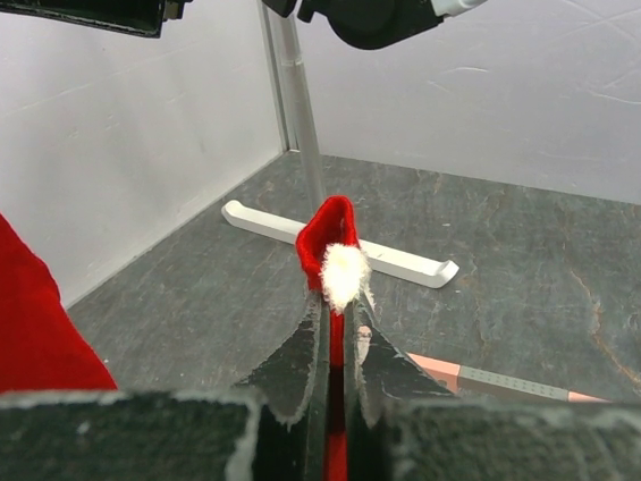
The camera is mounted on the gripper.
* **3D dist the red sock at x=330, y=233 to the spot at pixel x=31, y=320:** 172 mm
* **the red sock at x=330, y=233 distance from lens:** 155 mm
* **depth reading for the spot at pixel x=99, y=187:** 679 mm
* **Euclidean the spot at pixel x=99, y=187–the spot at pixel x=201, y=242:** 155 mm
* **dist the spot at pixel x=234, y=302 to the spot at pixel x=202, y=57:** 414 mm
